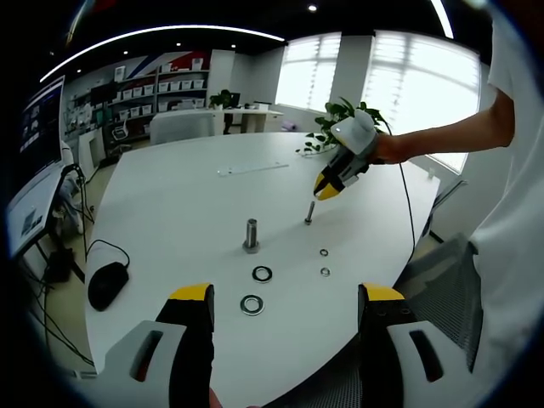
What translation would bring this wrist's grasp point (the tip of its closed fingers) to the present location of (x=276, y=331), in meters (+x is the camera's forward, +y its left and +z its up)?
(0.104, 0.012, -0.122)

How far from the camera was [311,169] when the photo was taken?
0.76 meters

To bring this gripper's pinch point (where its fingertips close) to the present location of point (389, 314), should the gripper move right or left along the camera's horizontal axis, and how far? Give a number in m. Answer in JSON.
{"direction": "right", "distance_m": 0.051}

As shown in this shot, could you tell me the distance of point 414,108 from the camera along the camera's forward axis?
1.74 metres

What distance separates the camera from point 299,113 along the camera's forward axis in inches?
136.50

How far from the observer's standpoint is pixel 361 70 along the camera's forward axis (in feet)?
6.91

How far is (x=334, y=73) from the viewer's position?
2514 mm

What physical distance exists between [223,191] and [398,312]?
0.51 meters

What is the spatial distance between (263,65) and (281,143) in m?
4.53

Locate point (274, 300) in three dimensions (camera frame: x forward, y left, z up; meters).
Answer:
(0.263, 0.013, -0.149)

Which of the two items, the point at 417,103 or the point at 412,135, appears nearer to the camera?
the point at 412,135

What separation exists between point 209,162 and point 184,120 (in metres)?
0.53

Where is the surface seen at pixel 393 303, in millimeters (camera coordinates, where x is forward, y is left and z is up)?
(77, -62, -53)

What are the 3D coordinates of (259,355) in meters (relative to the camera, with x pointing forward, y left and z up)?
(0.183, 0.032, -0.202)

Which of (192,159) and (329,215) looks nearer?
(329,215)

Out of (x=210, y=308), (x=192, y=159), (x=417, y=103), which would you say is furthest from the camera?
(x=417, y=103)

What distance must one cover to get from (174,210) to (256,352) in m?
0.38

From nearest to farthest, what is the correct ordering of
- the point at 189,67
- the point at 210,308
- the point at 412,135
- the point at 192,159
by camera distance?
the point at 210,308 < the point at 412,135 < the point at 192,159 < the point at 189,67

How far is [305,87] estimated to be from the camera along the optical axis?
10.497 feet

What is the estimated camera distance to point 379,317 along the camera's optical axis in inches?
2.68

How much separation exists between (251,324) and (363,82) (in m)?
3.26

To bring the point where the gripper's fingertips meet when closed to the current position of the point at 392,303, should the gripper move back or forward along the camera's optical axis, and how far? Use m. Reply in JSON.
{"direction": "back", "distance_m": 0.039}

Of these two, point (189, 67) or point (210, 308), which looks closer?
point (210, 308)

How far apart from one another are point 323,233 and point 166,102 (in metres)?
4.80

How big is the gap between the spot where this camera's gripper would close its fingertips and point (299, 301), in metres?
0.18

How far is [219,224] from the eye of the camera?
1.281 ft

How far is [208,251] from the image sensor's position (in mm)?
322
